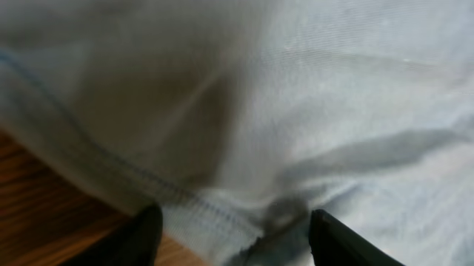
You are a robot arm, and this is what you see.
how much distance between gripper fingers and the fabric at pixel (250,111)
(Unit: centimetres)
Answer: 4.3 centimetres
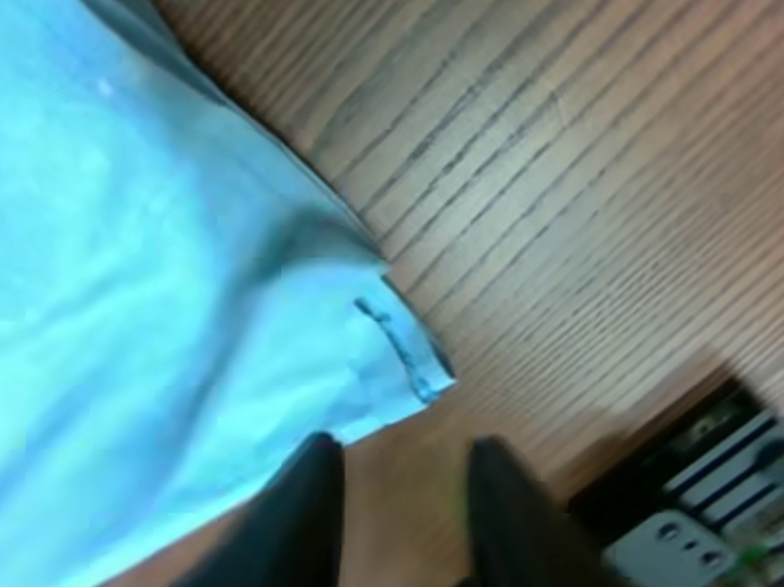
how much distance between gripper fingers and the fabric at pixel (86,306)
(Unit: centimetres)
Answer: 12.9 centimetres
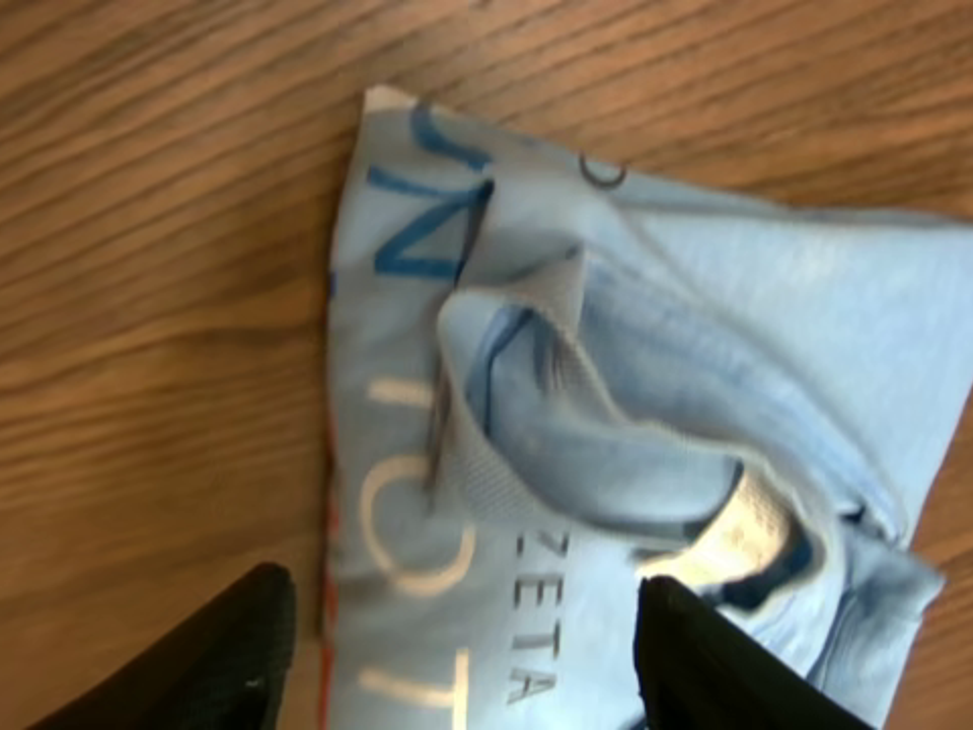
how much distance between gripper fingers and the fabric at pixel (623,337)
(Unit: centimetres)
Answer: 9.8 centimetres
